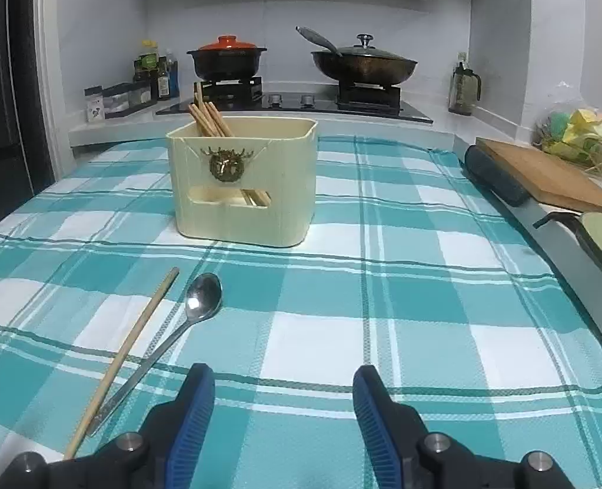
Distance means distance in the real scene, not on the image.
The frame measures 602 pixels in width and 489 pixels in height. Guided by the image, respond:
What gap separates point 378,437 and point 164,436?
5.5 centimetres

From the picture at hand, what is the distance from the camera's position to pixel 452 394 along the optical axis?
0.760 feet

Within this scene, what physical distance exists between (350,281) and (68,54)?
999mm

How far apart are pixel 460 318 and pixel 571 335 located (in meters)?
0.130

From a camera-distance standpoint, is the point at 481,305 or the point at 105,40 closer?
the point at 481,305

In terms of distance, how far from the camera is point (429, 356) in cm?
26.6

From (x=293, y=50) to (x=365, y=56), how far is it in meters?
0.468

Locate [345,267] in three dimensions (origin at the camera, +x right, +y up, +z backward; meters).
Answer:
(0.046, -0.024, -0.374)

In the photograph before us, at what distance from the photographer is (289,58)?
1.246 meters

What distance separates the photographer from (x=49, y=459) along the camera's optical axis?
0.161 m

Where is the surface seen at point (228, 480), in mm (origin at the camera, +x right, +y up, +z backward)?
(-41, -136, -174)

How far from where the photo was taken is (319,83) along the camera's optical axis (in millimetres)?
1288

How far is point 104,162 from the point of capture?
715 mm

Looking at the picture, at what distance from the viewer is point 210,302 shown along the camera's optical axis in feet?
0.981

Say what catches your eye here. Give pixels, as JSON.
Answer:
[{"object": "stove", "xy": [288, 102]}]

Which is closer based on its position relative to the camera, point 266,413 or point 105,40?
point 266,413

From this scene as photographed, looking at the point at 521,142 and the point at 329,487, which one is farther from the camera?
the point at 521,142

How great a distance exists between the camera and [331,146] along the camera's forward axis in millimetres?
786
